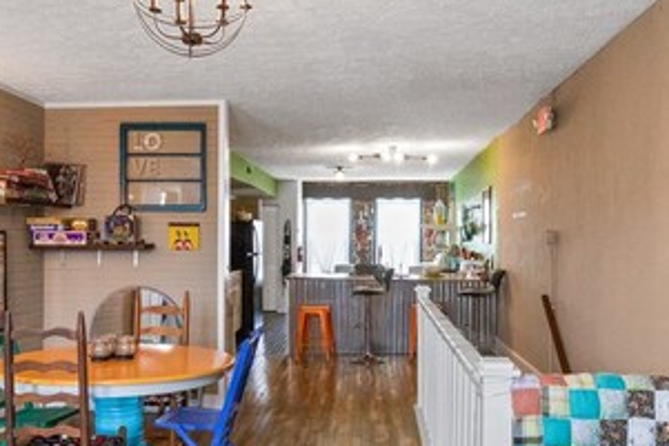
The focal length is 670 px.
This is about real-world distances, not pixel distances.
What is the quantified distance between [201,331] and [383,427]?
65.0 inches

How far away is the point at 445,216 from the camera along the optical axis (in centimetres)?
1201

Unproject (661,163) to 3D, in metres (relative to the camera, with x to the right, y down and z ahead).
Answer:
(1.54, -0.28, 3.12)

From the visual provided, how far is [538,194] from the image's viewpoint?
5512mm

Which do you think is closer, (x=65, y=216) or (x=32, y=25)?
(x=32, y=25)

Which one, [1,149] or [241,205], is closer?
[1,149]

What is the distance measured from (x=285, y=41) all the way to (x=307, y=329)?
14.8 feet

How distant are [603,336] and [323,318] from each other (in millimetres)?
3862

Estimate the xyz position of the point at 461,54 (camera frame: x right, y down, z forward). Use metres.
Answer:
(0.78, -1.04, 4.13)

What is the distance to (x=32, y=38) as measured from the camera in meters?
3.83

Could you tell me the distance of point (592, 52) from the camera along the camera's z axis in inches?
159

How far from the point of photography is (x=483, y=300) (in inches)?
303

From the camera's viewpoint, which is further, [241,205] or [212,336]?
[241,205]

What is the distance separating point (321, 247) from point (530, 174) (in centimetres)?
730

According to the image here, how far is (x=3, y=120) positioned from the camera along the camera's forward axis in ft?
16.1

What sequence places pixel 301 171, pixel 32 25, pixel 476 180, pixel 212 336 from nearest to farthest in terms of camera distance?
pixel 32 25 < pixel 212 336 < pixel 476 180 < pixel 301 171

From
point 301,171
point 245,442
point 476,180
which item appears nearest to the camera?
point 245,442

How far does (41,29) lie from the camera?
3.67 meters

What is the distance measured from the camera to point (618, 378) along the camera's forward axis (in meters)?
1.95

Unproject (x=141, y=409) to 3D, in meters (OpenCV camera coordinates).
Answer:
(-1.00, 0.97, 3.46)

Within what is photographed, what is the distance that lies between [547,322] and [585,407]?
10.7 feet

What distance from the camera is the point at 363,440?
4406 millimetres

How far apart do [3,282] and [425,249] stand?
8732 millimetres
